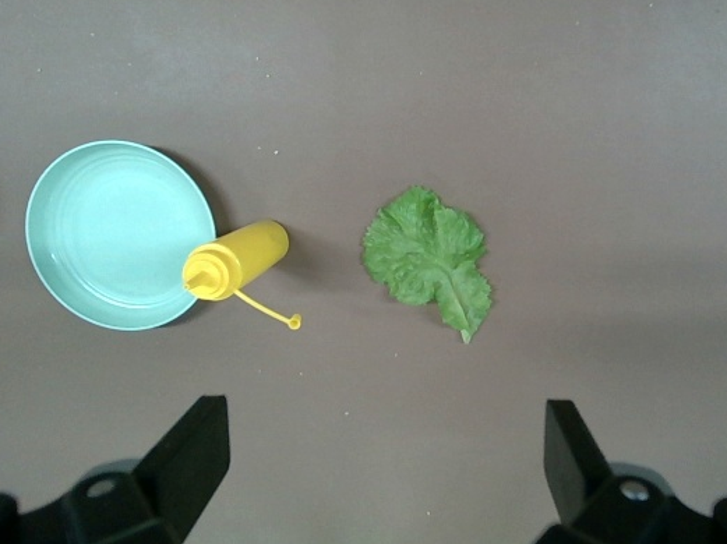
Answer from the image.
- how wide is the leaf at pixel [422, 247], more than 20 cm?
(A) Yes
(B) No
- (B)
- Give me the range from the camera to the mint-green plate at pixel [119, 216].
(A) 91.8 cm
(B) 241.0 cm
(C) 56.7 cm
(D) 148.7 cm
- (C)
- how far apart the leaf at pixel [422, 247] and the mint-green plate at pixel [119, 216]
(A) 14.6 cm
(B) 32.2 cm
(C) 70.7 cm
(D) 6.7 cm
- (B)
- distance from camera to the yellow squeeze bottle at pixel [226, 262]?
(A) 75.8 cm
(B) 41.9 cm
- (B)
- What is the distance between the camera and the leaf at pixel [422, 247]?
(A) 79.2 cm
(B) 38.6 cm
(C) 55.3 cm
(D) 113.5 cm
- (C)
